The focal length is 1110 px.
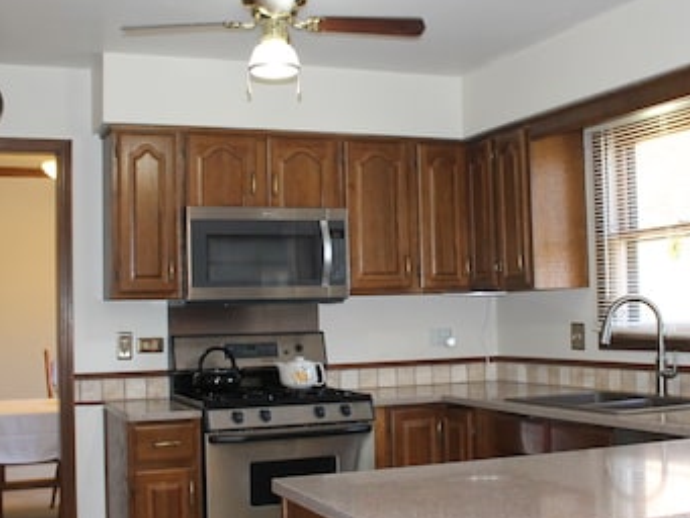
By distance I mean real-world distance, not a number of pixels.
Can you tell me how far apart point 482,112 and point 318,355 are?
1410 mm

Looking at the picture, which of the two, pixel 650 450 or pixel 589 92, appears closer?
pixel 650 450

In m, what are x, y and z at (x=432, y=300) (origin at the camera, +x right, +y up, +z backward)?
(0.45, -0.21, -5.67)

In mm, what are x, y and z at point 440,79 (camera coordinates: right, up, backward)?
(467, 878, -5400)

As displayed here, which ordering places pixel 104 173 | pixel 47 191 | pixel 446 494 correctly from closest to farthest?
pixel 446 494 < pixel 104 173 < pixel 47 191

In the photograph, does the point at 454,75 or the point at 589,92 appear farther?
the point at 454,75

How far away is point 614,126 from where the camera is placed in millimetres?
4865

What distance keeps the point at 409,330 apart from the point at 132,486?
1.70 metres

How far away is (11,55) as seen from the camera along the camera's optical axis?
4898 mm

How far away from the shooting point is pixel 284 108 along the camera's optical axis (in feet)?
16.7

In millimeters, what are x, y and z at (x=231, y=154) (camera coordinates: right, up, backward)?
(-504, 467, -4993)

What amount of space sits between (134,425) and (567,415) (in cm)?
173

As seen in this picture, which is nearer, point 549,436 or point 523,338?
point 549,436

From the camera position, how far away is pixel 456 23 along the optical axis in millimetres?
4410

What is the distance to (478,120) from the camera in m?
5.27

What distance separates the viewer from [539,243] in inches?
192

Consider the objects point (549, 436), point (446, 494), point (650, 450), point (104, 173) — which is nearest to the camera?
point (446, 494)

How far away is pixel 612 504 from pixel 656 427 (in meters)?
1.54

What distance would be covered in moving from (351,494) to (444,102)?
10.9 feet

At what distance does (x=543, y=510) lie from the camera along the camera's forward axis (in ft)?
7.01

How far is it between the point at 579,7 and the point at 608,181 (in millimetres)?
1005

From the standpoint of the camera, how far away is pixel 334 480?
2591 mm

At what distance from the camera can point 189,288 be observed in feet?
15.9
